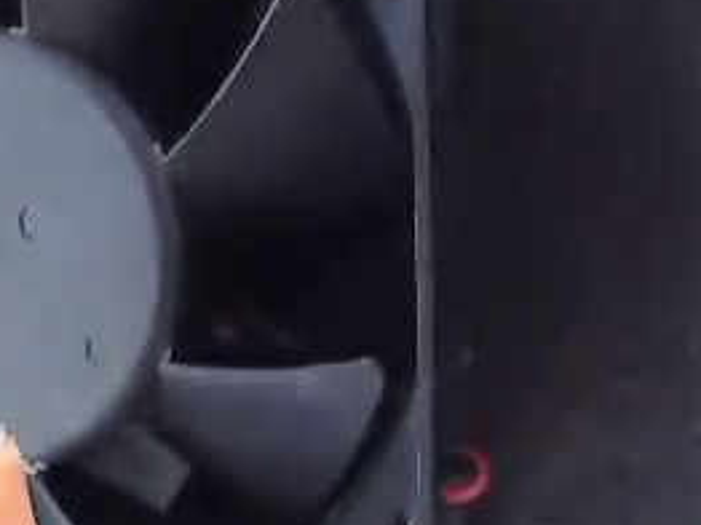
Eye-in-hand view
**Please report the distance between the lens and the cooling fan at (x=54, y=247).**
14.1 cm.

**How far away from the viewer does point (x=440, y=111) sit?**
15.9 cm.

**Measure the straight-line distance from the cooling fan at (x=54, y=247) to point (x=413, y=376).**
3.8 cm.

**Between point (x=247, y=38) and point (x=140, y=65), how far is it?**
1.2 cm.

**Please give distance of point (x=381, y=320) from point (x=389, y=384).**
0.7 cm.

